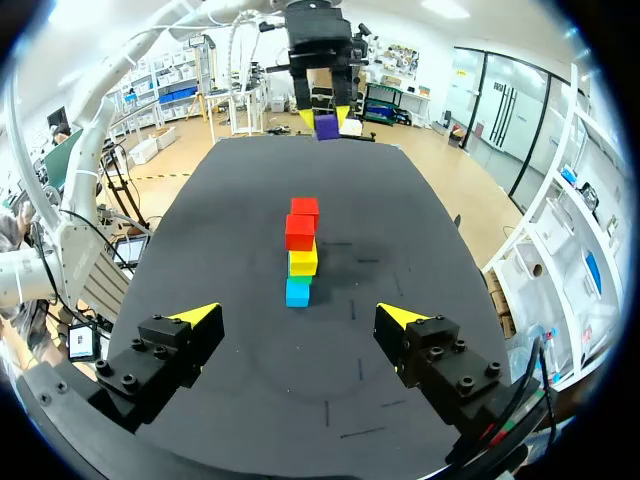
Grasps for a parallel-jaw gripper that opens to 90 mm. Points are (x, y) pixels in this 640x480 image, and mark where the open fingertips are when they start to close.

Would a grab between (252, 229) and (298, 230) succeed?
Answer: No

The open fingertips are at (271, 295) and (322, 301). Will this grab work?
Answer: No

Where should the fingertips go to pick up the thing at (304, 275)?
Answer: [[277, 241], [324, 243]]

